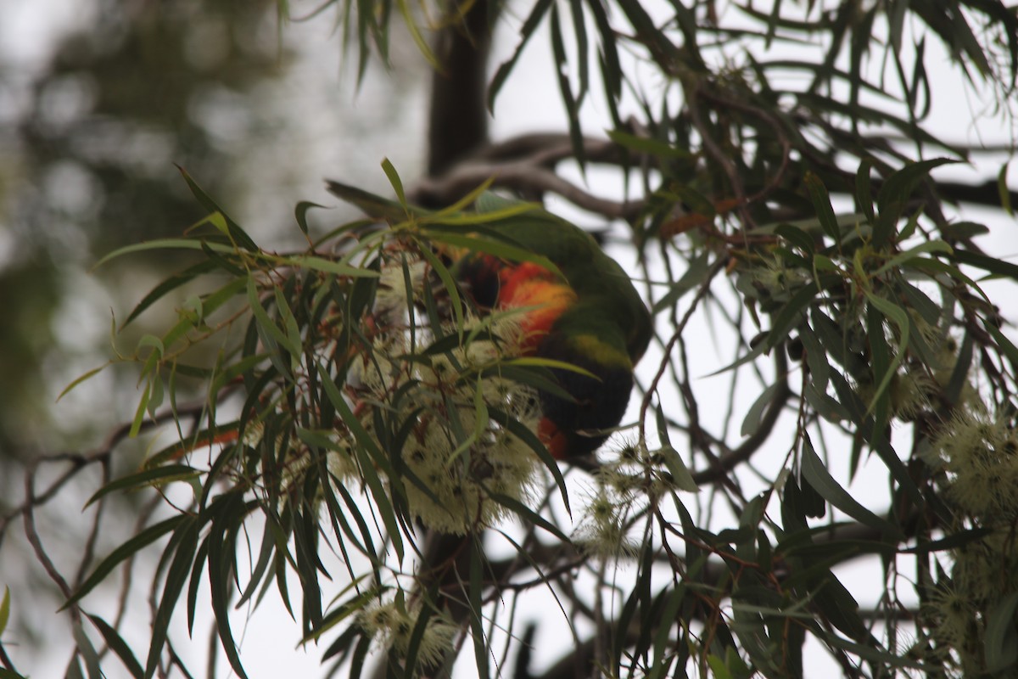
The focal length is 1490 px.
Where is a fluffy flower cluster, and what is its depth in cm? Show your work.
Pixel: (442, 407)
Edges: (393, 265), (483, 524)
Apparent size = sqrt((483 - 393)^2 + (524 - 265)^2) = 274 px
Physical size: about 13.6 cm
Depth = focal length * physical size / apparent size = 1490 * 13.6 / 274 = 74.0 cm
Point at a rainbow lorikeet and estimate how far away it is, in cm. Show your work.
Pixel: (556, 312)
Edges: (331, 182), (627, 401)
Apparent size = sqrt((627 - 331)^2 + (401 - 182)^2) = 368 px
Physical size: about 25.2 cm
Depth = focal length * physical size / apparent size = 1490 * 25.2 / 368 = 102.0 cm
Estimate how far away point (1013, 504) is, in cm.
72.1
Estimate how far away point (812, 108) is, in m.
1.08
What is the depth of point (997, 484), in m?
0.72
